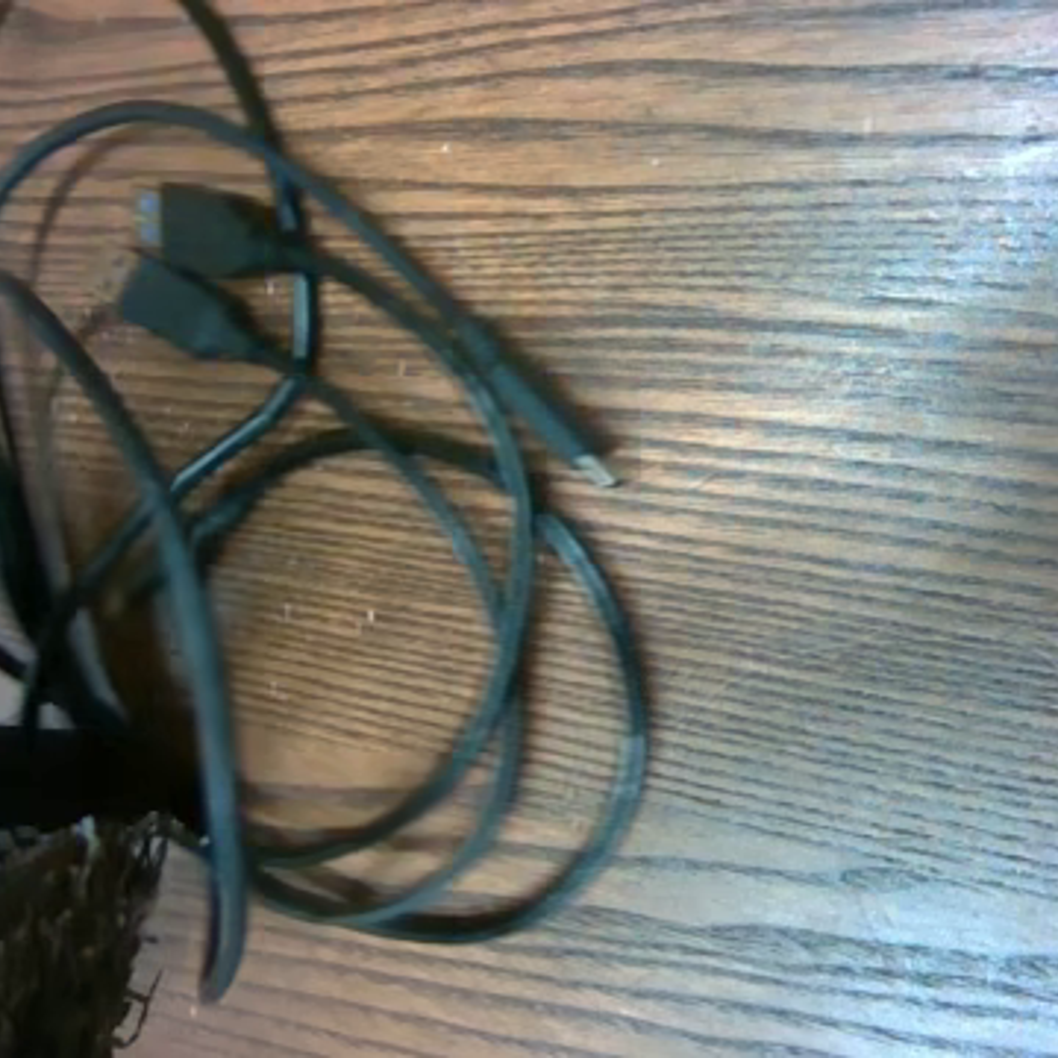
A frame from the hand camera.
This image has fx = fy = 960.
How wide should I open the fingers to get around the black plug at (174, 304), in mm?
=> 15 millimeters
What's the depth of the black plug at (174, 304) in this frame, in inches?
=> 7.9 inches
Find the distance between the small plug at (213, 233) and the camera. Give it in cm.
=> 19.4 centimeters
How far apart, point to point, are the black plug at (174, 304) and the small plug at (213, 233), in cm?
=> 1.8 centimeters
